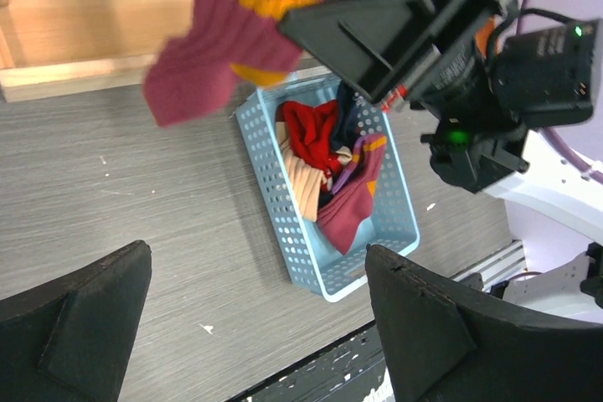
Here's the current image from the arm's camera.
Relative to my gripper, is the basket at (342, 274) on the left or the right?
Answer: My answer: right.
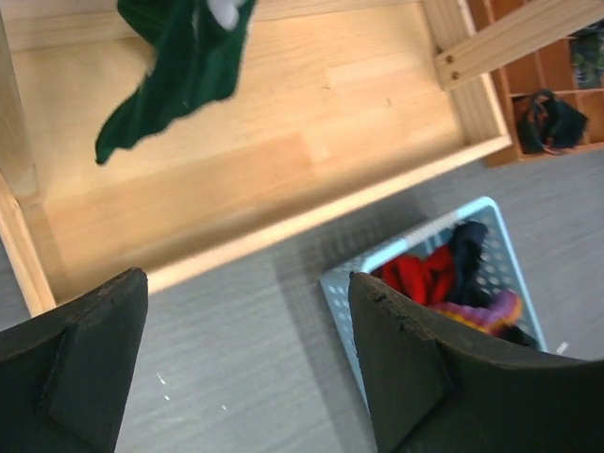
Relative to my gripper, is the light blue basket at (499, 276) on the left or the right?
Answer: My answer: right.
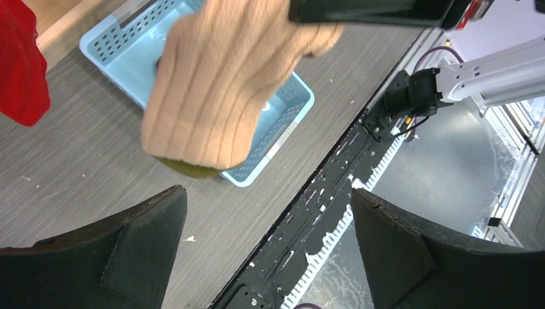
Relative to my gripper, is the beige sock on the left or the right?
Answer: My answer: left.
